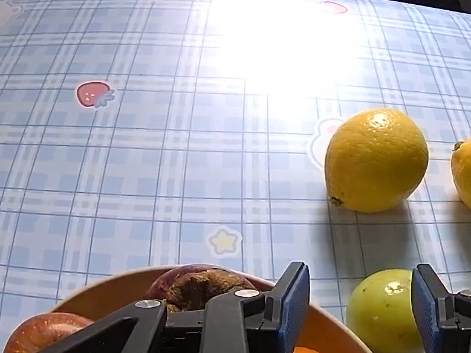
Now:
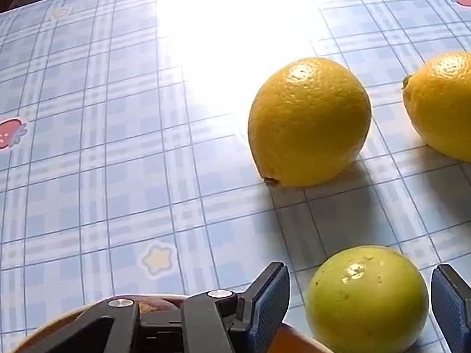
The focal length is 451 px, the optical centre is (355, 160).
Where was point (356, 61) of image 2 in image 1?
[416, 116]
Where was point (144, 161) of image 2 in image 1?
[224, 155]
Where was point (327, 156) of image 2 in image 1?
[389, 193]
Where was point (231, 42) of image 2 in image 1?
[313, 71]
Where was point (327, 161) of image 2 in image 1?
[388, 197]
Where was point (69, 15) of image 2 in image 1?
[165, 0]
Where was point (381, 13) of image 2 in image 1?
[443, 77]
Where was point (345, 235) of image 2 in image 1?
[383, 259]
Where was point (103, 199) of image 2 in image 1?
[181, 178]
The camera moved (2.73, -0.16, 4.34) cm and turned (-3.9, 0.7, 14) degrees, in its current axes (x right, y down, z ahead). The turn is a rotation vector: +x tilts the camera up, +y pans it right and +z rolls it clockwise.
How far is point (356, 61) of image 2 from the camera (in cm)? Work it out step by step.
Same point in image 1: (416, 116)
Lens distortion: small
With the camera's turn undone = (416, 116) rotated by (3.9, -0.7, -14) degrees = (395, 72)
Disparity in x = 395 - 356 = 39 px
Pixels from centre = 395 - 355 = 40 px
Depth = (focal length * move right - pixels from centre * move ahead) / disparity = (451 * 2.73 - 40 * 4.34) / 39 = (1231.23 - 173.6) / 39 = 1057.63 / 39 = 27.1 cm
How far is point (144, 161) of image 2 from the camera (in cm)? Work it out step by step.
Same point in image 1: (224, 155)
Lens distortion: too large to triangulate
Estimated depth ~ 21.2 cm
